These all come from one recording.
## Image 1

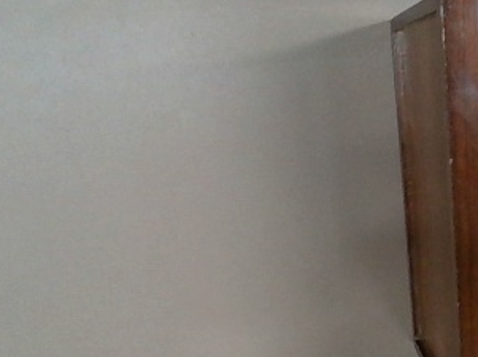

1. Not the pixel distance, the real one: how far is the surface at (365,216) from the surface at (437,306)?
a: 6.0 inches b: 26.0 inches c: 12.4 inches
a
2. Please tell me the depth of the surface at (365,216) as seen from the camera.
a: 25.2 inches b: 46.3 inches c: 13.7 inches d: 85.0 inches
a
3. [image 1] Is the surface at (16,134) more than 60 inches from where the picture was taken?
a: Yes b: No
b
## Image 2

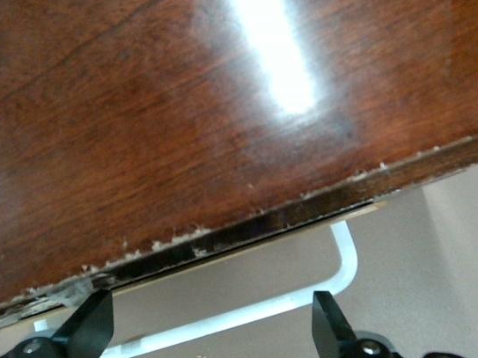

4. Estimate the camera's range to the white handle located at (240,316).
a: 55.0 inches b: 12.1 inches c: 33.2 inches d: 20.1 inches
b
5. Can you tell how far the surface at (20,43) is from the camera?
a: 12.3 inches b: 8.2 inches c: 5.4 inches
c
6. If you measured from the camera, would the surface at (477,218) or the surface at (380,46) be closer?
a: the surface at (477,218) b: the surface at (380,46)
b
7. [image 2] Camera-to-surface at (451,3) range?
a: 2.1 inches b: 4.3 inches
b
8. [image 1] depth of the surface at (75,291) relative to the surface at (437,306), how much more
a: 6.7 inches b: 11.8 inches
a
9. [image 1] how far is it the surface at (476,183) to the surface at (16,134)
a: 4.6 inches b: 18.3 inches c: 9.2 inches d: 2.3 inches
b
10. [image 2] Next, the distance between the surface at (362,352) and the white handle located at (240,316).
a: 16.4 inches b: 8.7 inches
b
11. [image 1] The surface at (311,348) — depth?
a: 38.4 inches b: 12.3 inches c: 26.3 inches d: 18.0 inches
c
